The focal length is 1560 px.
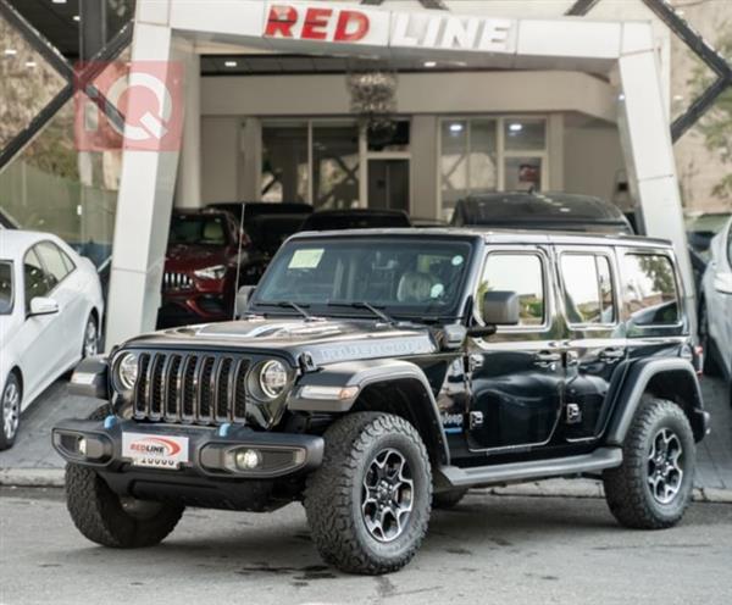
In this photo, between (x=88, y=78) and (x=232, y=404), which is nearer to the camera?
(x=232, y=404)

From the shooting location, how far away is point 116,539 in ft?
27.0

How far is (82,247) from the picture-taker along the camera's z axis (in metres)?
17.7

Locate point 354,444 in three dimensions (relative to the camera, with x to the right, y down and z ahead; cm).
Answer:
(-6, 67, 739)

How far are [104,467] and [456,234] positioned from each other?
241 centimetres

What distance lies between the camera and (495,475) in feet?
27.4

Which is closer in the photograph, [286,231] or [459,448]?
[459,448]

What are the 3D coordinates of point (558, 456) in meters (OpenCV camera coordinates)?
(1.11, 0.89, 8.97)

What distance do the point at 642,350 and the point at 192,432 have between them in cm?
339

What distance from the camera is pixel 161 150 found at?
1548cm

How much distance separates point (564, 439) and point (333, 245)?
5.72 feet

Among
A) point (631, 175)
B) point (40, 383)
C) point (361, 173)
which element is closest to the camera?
point (40, 383)

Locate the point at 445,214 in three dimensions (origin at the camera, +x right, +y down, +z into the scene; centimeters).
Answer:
(176, -195, 3425)

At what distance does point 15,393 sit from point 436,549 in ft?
16.4

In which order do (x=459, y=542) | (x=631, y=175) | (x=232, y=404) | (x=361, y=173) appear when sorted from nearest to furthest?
1. (x=232, y=404)
2. (x=459, y=542)
3. (x=631, y=175)
4. (x=361, y=173)

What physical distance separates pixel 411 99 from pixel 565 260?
80.1ft

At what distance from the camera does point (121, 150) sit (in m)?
17.3

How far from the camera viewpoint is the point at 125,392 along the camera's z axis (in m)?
7.90

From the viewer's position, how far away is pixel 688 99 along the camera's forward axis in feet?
57.0

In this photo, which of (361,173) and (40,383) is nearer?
(40,383)

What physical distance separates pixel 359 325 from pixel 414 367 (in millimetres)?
584

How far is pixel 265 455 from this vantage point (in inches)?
285

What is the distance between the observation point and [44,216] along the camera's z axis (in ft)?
58.6
